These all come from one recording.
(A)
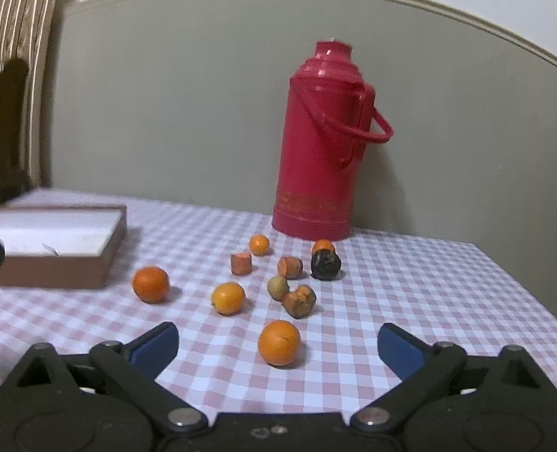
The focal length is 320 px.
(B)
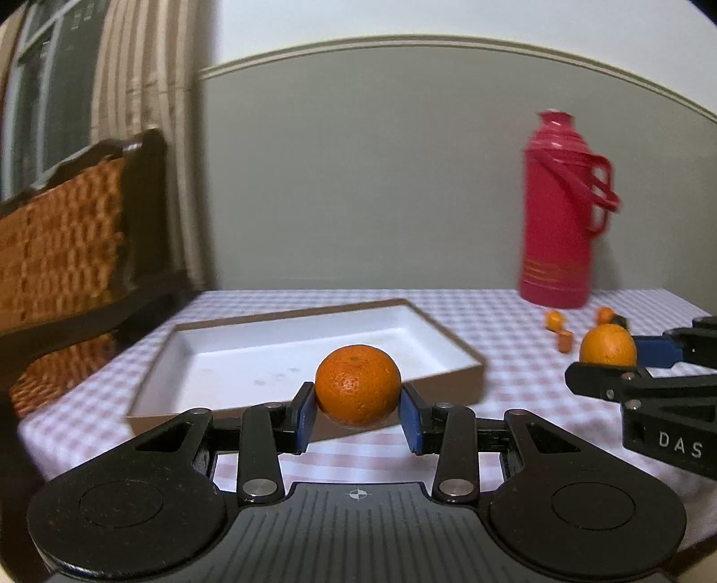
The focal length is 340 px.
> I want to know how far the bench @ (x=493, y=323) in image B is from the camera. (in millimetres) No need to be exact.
496 mm.
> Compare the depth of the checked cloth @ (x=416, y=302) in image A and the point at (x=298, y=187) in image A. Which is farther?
The point at (x=298, y=187) in image A.
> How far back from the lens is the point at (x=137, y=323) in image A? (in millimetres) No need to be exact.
285 mm.
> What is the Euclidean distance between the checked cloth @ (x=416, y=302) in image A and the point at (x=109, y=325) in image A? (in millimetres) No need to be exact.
369 mm.
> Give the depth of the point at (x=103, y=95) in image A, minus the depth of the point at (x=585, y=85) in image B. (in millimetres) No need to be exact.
183 mm.
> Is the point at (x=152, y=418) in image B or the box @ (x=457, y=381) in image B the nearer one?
The point at (x=152, y=418) in image B.
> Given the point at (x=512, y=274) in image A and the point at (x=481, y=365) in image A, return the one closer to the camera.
The point at (x=481, y=365) in image A.
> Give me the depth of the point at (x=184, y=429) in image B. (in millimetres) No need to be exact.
85 mm.
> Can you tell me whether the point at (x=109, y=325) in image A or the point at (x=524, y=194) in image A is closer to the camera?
The point at (x=109, y=325) in image A.
